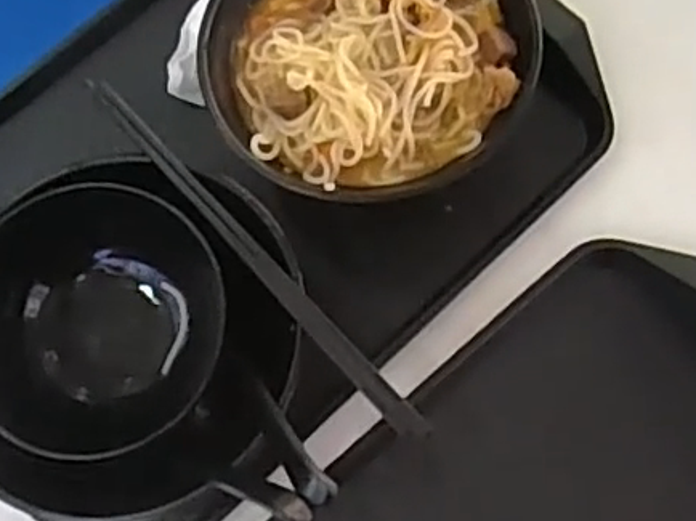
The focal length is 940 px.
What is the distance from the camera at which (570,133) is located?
1.876 feet

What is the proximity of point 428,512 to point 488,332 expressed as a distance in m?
0.105

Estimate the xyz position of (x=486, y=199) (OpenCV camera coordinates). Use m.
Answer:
(0.085, -0.037, 0.570)

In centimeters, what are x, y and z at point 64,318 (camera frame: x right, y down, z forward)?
(-15.0, 3.1, 50.6)

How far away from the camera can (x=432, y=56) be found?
532mm

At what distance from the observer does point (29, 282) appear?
511mm

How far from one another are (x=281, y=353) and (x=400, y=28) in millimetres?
195

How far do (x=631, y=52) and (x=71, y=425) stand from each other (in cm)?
39.9

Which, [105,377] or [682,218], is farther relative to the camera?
[682,218]

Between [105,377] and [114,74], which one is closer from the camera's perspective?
[105,377]

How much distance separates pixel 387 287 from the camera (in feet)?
1.851

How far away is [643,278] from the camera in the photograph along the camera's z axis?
52.7cm

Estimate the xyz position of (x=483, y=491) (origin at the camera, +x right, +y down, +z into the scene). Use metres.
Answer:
(0.075, 0.127, 0.517)

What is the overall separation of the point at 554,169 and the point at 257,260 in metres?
0.199

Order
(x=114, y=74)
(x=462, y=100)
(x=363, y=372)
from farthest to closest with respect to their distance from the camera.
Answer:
1. (x=114, y=74)
2. (x=462, y=100)
3. (x=363, y=372)

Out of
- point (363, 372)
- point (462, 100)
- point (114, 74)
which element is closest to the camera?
point (363, 372)

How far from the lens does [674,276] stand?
1.730 ft

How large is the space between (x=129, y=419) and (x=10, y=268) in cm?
10.2

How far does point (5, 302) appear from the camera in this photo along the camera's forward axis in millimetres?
508

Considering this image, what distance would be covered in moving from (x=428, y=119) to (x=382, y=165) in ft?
0.121

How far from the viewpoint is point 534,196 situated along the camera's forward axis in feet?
1.868

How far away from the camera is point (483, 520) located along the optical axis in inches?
20.24
